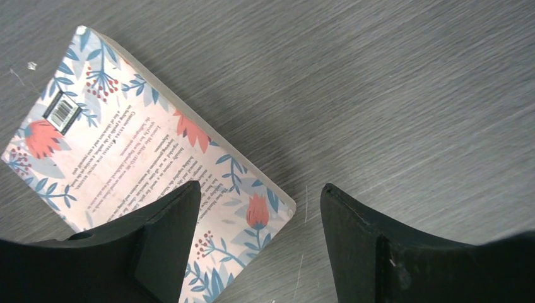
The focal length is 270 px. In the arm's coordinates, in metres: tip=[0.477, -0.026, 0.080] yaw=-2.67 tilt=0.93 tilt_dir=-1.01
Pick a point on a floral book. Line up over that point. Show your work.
Floral book: at (112, 142)
Where the gripper would land: (265, 184)
Error right in the image: about -0.109 m
Error up in the image: about 0.030 m
Image right, in the arm's axes = (cos(yaw), sin(yaw)) = (cos(-2.67), sin(-2.67)) = (-0.891, -0.454)
Image up, in the arm's axes = (-sin(yaw), cos(yaw)) = (0.454, -0.891)
Move = error right * image right + error up * image up = -0.109 * (-0.891, -0.454) + 0.030 * (0.454, -0.891) = (0.111, 0.023) m
Goal = tip + move = (0.477, -0.026) + (0.111, 0.023) = (0.588, -0.003) m
Length of the move = sqrt(0.111^2 + 0.023^2) = 0.113 m
Lined up already (within 0.02 m)? 0.113 >= 0.02, so no
